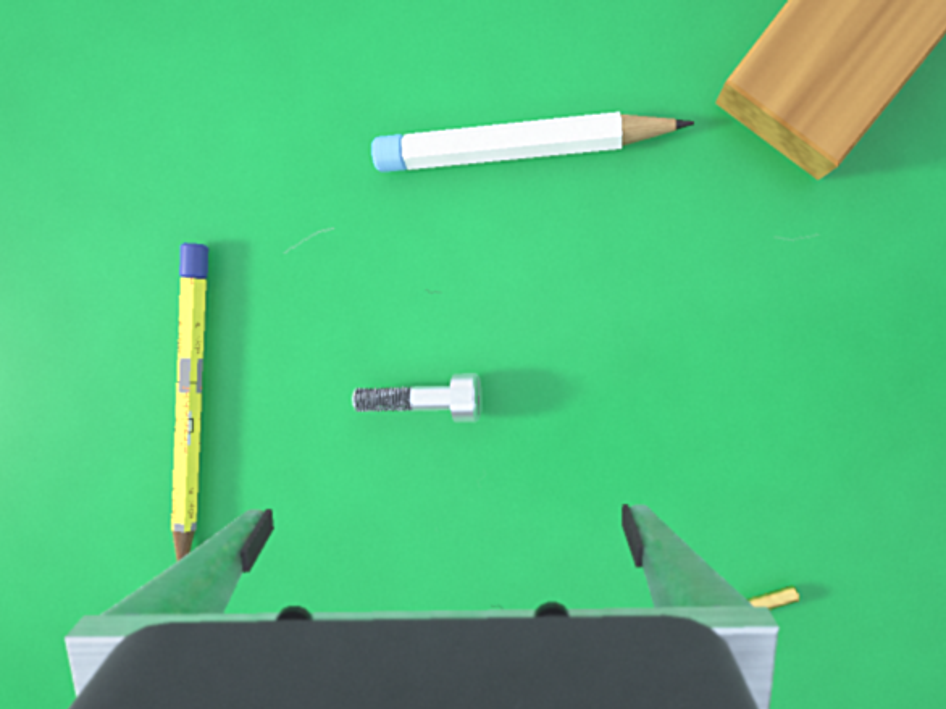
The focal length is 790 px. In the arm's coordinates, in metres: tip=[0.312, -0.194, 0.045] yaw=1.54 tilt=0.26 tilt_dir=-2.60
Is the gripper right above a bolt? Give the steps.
Bolt: pixel (426, 398)
Spot straight below the gripper: (509, 442)
Offset right in the image ≈ -0.024 m
Offset up in the image ≈ 0.015 m
Image right, in the arm's axes = (cos(yaw), sin(yaw)) = (cos(1.54), sin(1.54)) = (0.031, 1.000)
Image up, in the arm's axes = (-sin(yaw), cos(yaw)) = (-1.000, 0.031)
Move = offset right · image right + offset up · image up = -0.024 · (0.031, 1.000) + 0.015 · (-1.000, 0.031) = (-0.016, -0.024) m
Target = tip + move = (0.312, -0.194) + (-0.016, -0.024) = (0.296, -0.218) m
Distance to move = √((-0.016)² + (-0.024)²) = 0.029 m
Lined up (within 0.02 m)? 0.029 ≥ 0.02, so no
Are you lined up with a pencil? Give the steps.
Pencil: pixel (517, 141)
Spot straight below the gripper: (509, 442)
Offset right in the image ≈ 0.004 m
Offset up in the image ≈ 0.092 m
Image right, in the arm's axes = (cos(yaw), sin(yaw)) = (cos(1.54), sin(1.54)) = (0.031, 1.000)
Image up, in the arm's axes = (-sin(yaw), cos(yaw)) = (-1.000, 0.031)
Move = offset right · image right + offset up · image up = 0.004 · (0.031, 1.000) + 0.092 · (-1.000, 0.031) = (-0.092, 0.007) m
Target = tip + move = (0.312, -0.194) + (-0.092, 0.007) = (0.220, -0.187) m
Distance to move = √((-0.092)² + 0.007²) = 0.092 m
Lined up (within 0.02 m)? 0.092 ≥ 0.02, so no
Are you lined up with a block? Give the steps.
Block: pixel (832, 71)
Spot straight below the gripper: (509, 442)
Offset right in the image ≈ 0.090 m
Offset up in the image ≈ 0.105 m
Image right, in the arm's axes = (cos(yaw), sin(yaw)) = (cos(1.54), sin(1.54)) = (0.031, 1.000)
Image up, in the arm's axes = (-sin(yaw), cos(yaw)) = (-1.000, 0.031)
Move = offset right · image right + offset up · image up = 0.090 · (0.031, 1.000) + 0.105 · (-1.000, 0.031) = (-0.102, 0.093) m
Target = tip + move = (0.312, -0.194) + (-0.102, 0.093) = (0.210, -0.101) m
Distance to move = √((-0.102)² + 0.093²) = 0.138 m
Lined up (within 0.02 m)? 0.138 ≥ 0.02, so no
